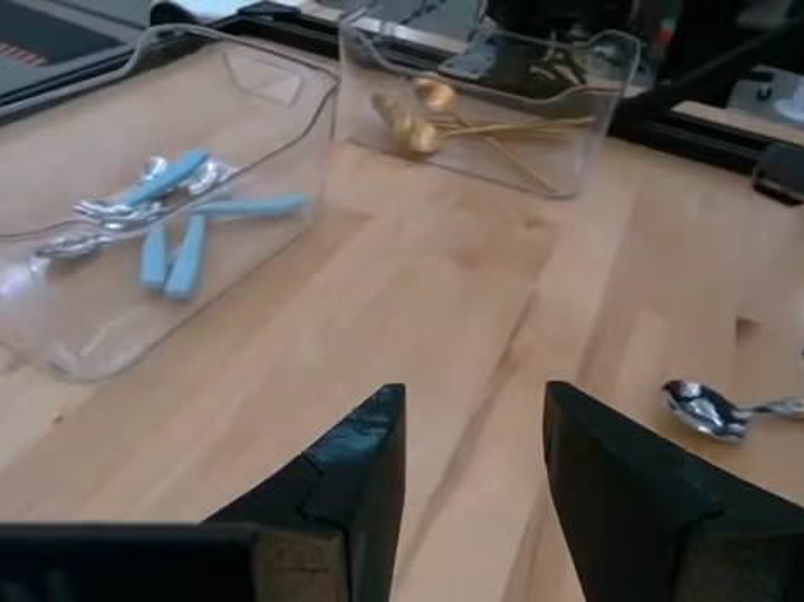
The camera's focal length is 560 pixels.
Would the blue handle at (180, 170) get closer to the centre if the camera's view shifted left?

yes

Would a small rightward shift of the gripper, as seen by the wrist camera, take it away from or toward the blue handle?

away from

